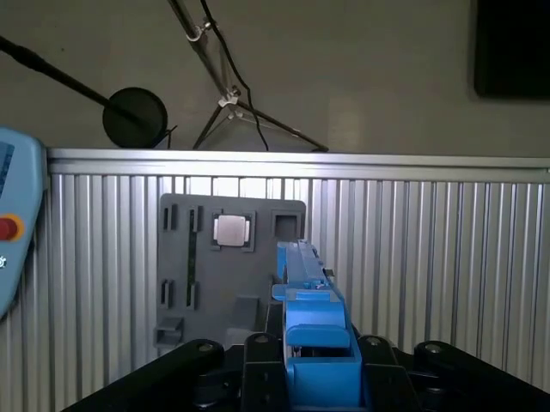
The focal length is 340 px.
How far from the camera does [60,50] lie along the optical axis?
49.79 inches

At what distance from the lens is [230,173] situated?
19.07 inches

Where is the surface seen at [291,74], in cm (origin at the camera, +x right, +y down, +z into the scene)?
(6.5, -51.6, 127.9)

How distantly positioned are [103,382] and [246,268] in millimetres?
269

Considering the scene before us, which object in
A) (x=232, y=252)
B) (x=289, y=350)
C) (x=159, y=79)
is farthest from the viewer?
(x=159, y=79)

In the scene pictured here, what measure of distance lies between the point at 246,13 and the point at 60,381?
1.275 meters

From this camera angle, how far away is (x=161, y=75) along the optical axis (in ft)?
4.174

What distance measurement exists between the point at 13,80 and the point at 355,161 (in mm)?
1422

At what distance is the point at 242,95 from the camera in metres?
1.277

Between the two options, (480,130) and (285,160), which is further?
(480,130)

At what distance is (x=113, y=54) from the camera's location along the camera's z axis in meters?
1.268

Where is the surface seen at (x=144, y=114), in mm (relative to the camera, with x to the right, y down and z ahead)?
(-470, -350, 1228)

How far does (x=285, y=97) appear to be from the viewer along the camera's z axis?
4.203 feet

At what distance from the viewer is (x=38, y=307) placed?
48.6cm

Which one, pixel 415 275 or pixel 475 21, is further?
pixel 475 21

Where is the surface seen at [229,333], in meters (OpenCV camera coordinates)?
(-0.047, 0.128, 0.355)

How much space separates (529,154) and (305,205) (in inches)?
49.36

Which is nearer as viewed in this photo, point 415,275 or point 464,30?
point 415,275

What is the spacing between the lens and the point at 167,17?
1.264 meters

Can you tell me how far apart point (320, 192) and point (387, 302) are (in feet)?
0.617

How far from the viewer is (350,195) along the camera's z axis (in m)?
0.493

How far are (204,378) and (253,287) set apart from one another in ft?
1.275

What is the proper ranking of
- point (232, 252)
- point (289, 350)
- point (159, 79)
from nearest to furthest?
1. point (289, 350)
2. point (232, 252)
3. point (159, 79)
